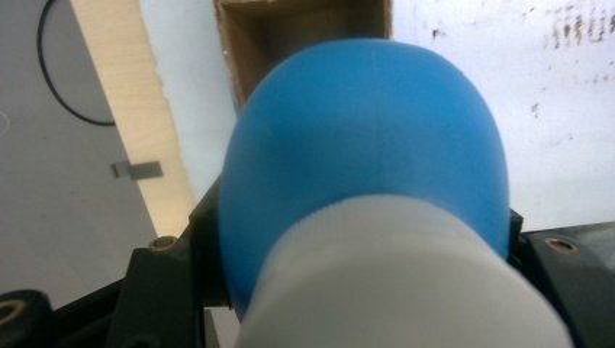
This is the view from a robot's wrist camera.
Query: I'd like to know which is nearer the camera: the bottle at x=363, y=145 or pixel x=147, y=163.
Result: The bottle at x=363, y=145, I think.
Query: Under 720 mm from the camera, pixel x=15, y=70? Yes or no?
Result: no
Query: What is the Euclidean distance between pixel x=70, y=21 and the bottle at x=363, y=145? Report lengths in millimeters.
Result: They're about 1197 mm apart.
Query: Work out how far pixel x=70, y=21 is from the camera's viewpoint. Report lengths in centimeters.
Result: 92 cm from the camera.
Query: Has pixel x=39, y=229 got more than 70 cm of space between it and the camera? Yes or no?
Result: yes
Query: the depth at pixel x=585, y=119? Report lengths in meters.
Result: It's roughly 0.36 m from the lens.
